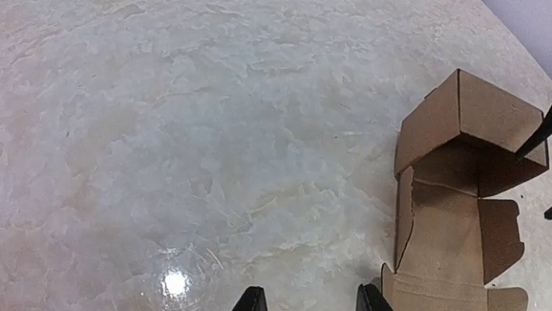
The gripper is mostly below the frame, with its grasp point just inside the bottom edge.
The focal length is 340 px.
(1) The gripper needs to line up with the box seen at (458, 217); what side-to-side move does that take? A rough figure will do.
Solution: right: 0.15 m
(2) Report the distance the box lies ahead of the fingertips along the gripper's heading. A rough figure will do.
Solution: about 0.18 m
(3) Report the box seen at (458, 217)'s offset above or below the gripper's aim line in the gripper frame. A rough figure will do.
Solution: down: 0.13 m
